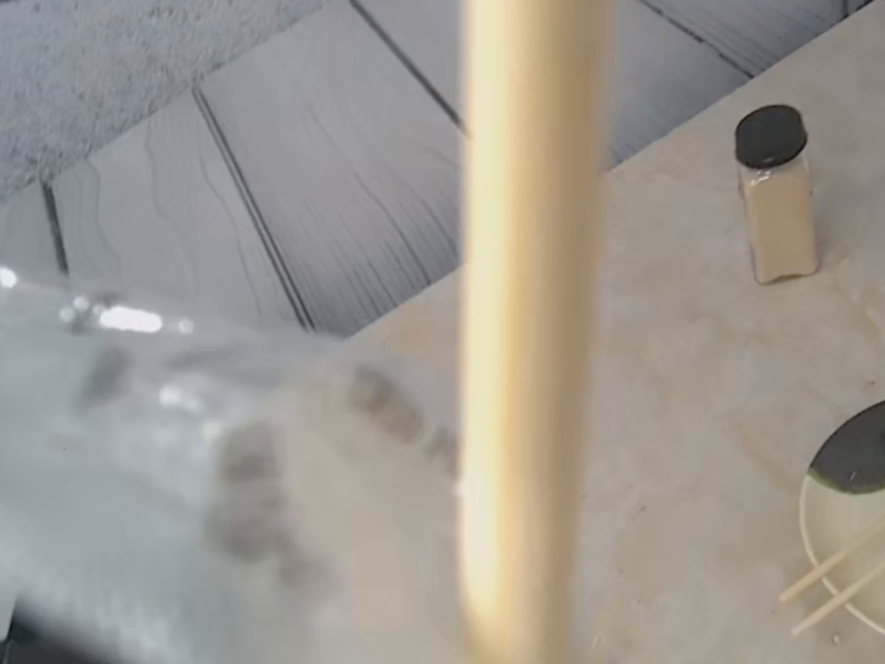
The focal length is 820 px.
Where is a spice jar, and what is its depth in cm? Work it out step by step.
Pixel: (772, 135)
Edges: (767, 106), (782, 278)
Size in the image = sqrt((782 - 767)^2 + (278 - 106)^2) = 173 px
Actual size ≈ 10.8 cm
Depth = focal length * actual size / size in the image = 820 * 10.8 / 173 = 51.2 cm
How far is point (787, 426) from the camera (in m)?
0.494
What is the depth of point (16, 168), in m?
0.570
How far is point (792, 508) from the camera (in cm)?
46.2
